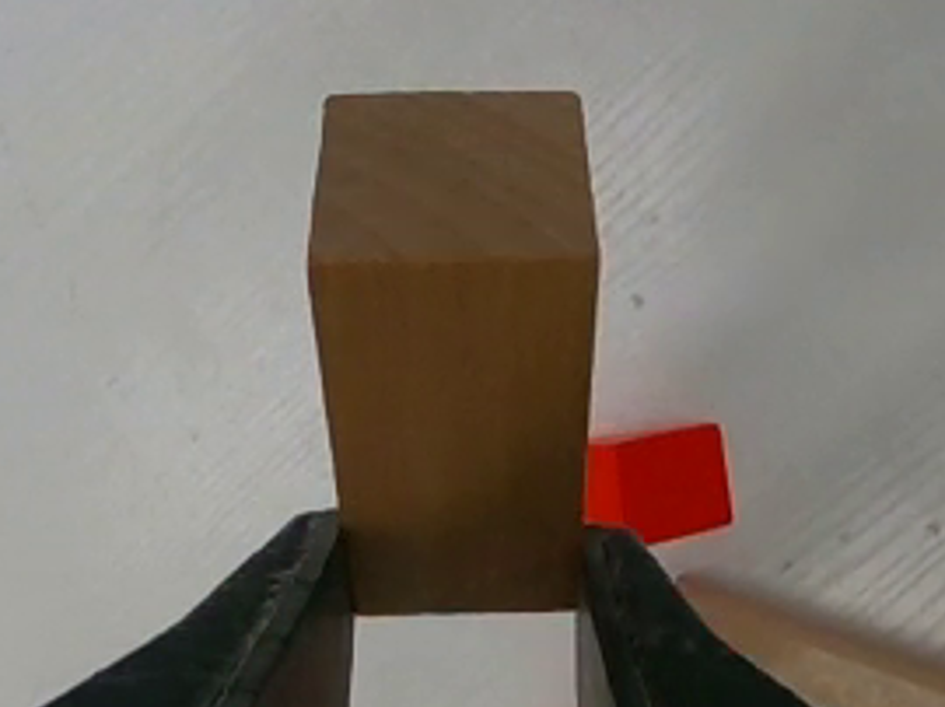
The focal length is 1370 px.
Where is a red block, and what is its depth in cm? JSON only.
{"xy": [652, 481], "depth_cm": 32.1}
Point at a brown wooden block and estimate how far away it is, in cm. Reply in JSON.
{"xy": [855, 673], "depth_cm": 32.0}
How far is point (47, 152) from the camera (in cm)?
35.1
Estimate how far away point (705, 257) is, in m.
0.328
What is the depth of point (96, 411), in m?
0.354
